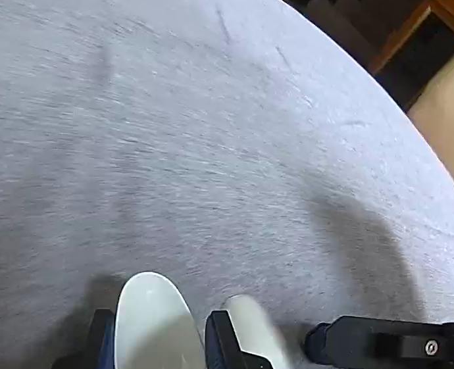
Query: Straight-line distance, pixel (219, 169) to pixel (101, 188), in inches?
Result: 2.7
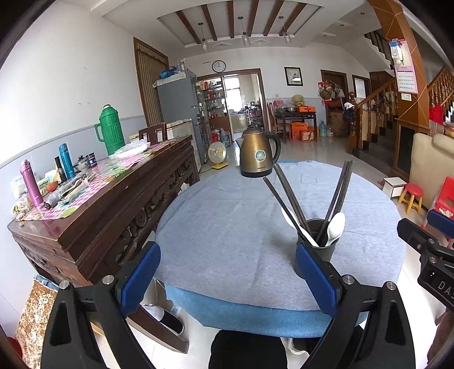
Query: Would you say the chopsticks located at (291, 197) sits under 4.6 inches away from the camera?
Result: no
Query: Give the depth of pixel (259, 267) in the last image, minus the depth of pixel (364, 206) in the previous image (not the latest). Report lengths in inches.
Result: 2.6
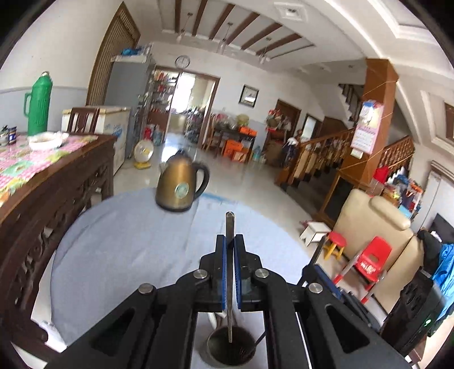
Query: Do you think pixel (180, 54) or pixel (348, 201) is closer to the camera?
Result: pixel (348, 201)
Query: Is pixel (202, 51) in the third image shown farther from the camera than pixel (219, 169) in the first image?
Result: yes
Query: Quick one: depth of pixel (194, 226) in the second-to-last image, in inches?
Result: 20.3
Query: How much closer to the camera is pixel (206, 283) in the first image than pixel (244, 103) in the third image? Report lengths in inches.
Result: 162.6
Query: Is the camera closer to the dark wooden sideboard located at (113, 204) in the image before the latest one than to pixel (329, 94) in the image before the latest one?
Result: yes
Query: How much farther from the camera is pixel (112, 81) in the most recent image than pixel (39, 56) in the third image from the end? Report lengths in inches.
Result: 64.0
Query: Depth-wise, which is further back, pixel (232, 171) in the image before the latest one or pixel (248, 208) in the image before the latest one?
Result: pixel (232, 171) in the image before the latest one
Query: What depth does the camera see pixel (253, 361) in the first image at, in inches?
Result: 3.7
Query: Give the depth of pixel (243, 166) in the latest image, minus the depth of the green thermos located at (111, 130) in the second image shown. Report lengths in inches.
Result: 128.5
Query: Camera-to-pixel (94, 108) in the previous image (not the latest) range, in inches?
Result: 45.9
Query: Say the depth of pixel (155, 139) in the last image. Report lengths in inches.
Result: 143.0
